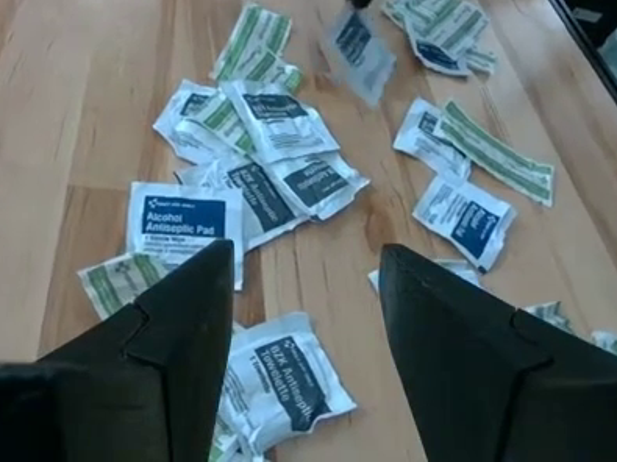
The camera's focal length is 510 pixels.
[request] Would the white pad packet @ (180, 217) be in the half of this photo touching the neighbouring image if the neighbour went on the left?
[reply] yes
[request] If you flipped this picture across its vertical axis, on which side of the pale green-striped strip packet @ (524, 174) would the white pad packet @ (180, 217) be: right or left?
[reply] right
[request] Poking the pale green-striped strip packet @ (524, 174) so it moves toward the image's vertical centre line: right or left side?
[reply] right
